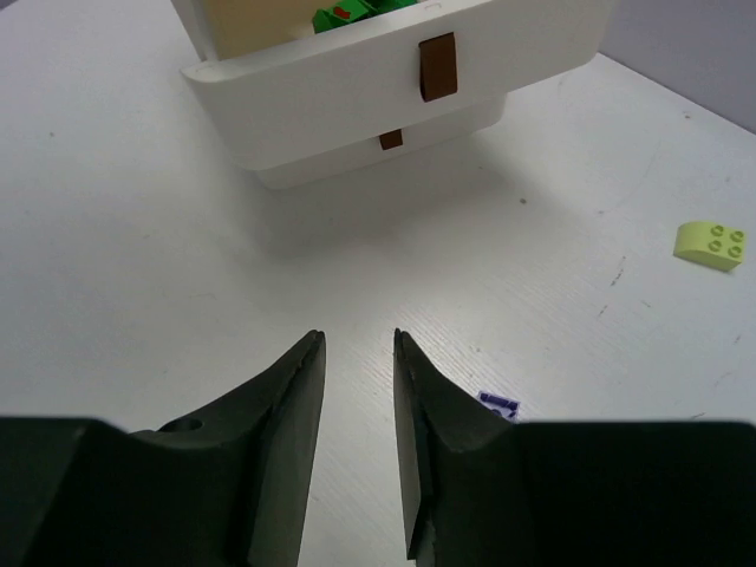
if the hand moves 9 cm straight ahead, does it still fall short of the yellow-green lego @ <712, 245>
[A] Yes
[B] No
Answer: A
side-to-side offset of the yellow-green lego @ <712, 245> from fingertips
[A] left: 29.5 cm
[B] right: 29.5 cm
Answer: B
